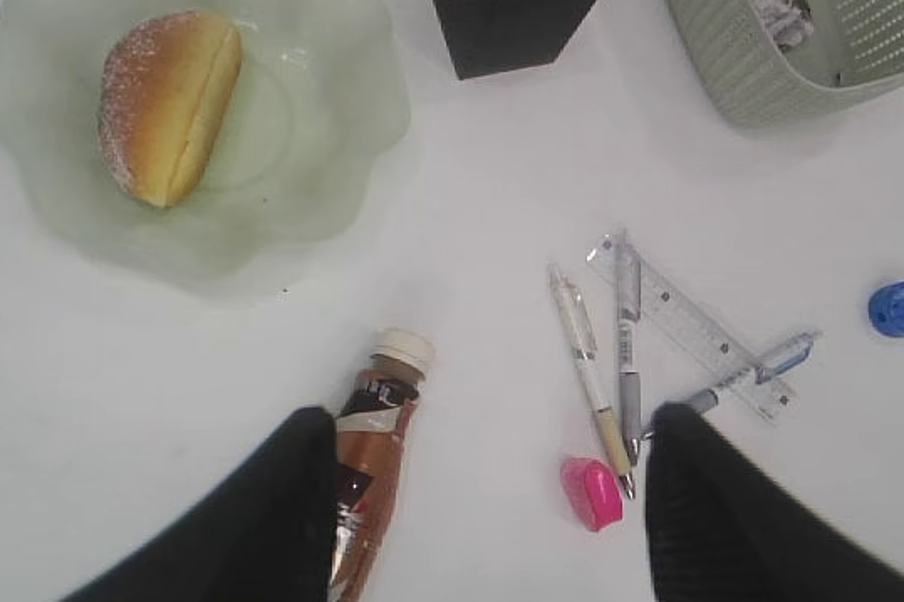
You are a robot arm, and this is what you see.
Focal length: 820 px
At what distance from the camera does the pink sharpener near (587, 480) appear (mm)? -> 462mm
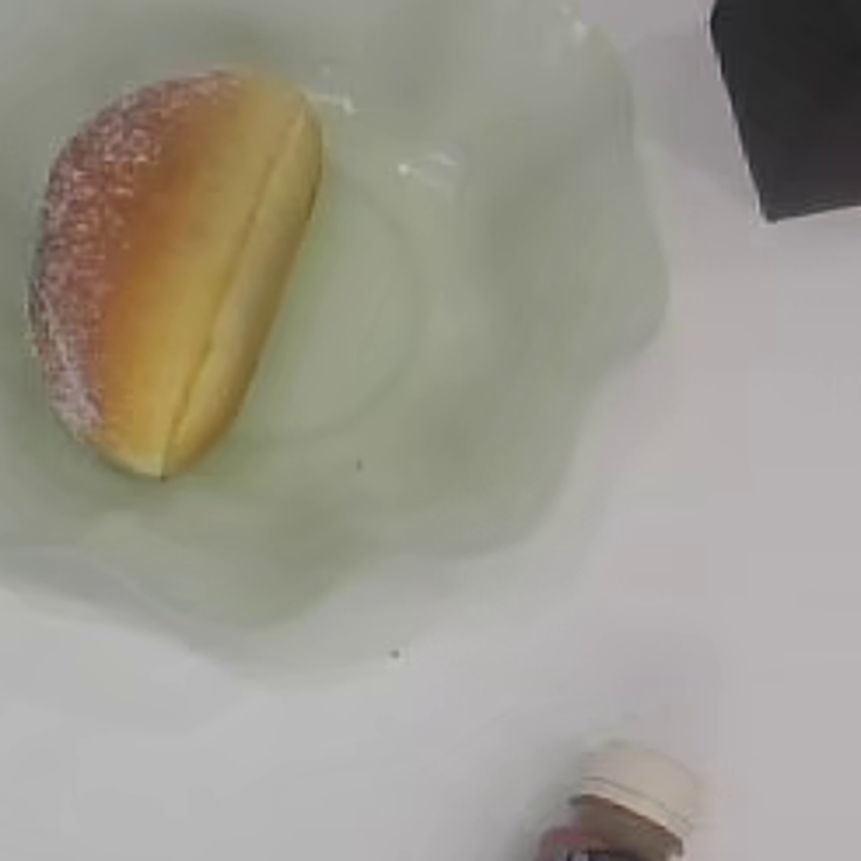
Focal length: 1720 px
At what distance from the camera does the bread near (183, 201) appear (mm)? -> 438mm
